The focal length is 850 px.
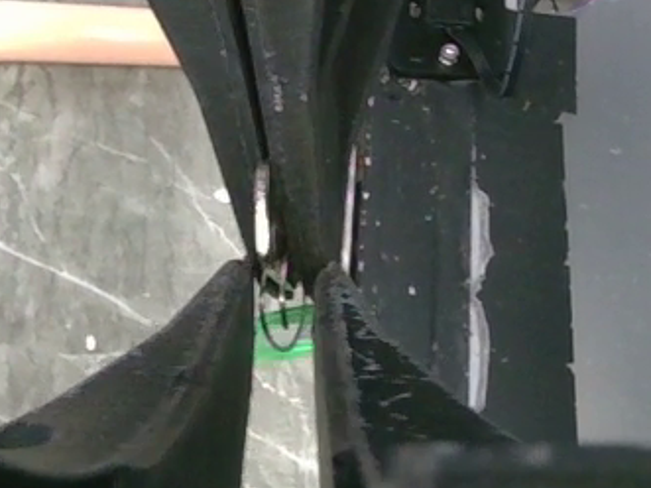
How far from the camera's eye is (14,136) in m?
0.485

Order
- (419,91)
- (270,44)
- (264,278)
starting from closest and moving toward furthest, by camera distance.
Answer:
(270,44) → (264,278) → (419,91)

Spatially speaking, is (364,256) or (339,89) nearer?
(339,89)

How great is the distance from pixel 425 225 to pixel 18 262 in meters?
0.223

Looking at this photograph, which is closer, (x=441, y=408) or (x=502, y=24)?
(x=441, y=408)

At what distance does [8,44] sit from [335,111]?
37.9 centimetres

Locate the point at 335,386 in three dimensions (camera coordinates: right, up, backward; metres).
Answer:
(0.001, -0.015, -0.093)

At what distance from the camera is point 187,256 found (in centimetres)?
46.6

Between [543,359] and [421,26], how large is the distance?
20.3 cm

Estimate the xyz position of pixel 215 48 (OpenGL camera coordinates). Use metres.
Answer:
(-0.017, 0.031, -0.133)

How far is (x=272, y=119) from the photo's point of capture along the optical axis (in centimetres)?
13.6

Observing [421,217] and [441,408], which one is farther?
[421,217]

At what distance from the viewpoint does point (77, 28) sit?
472mm

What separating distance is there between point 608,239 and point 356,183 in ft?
0.466

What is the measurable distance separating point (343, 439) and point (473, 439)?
0.039ft

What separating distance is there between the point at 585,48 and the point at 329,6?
0.404m

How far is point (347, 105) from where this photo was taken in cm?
15.8

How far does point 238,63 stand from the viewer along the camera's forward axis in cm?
13.3

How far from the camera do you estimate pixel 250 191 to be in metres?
0.144

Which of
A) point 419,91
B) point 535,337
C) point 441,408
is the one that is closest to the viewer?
point 441,408

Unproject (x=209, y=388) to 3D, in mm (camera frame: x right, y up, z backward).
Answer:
(-12, -15, -93)

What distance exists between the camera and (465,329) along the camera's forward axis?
1.486ft

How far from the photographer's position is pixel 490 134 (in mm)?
486
